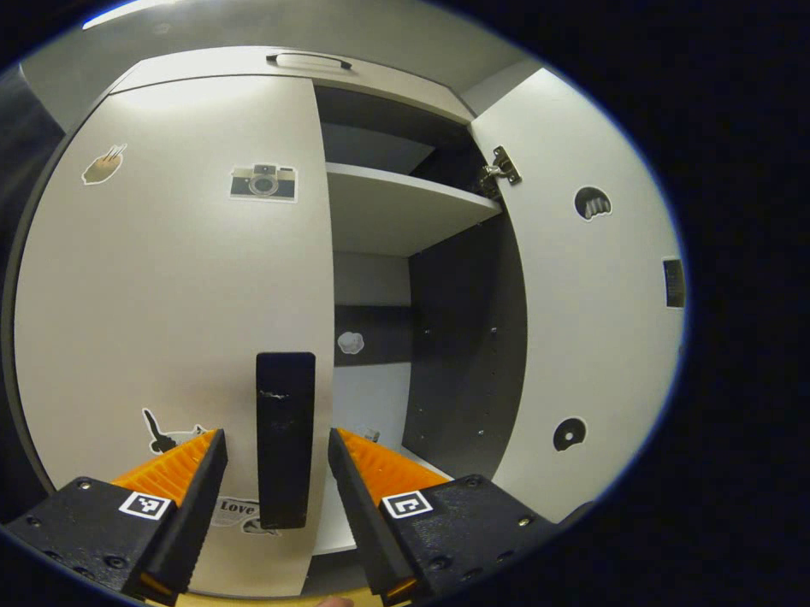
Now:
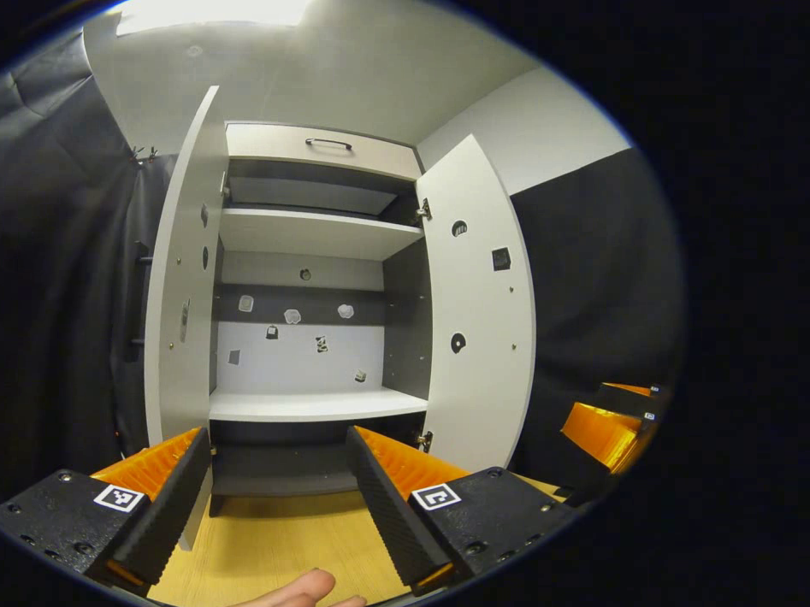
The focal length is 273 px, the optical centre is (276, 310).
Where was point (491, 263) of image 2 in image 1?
moved
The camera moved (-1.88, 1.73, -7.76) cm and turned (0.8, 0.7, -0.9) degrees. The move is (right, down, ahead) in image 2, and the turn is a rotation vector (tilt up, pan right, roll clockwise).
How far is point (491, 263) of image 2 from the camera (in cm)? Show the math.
Same point in image 1: it moved, so can't triangulate
Depth by eye ≈ 8.3 cm
